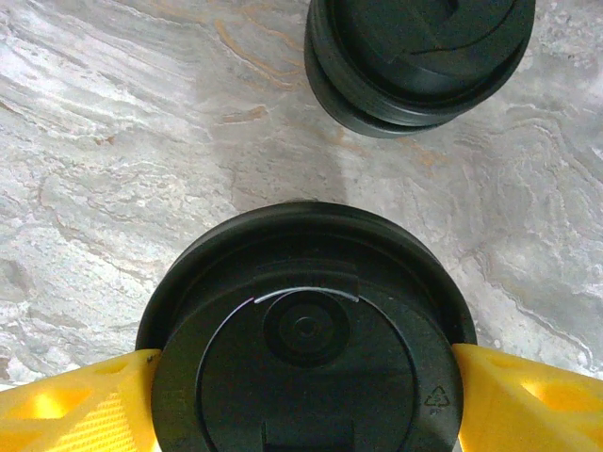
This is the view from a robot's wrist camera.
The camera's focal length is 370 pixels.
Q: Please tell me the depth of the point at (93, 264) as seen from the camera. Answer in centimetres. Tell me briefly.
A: That's 22.3 cm.
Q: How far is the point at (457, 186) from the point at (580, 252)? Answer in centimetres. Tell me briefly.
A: Roughly 8.5 cm.
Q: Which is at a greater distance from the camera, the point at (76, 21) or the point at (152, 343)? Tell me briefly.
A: The point at (76, 21), it's more distant.
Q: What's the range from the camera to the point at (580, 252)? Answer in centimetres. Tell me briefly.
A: Close to 21.4 cm.
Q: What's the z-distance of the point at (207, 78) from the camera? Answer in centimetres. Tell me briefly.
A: Maybe 19.8 cm.
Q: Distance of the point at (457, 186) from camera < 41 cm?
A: Yes
